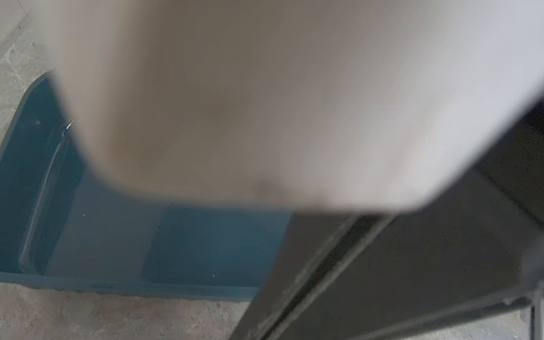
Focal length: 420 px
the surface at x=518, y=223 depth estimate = 0.073 meters
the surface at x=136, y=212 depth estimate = 0.442 meters
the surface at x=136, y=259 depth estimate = 0.415 meters
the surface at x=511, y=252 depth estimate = 0.073 meters
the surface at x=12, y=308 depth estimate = 0.384 meters
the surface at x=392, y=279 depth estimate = 0.088 meters
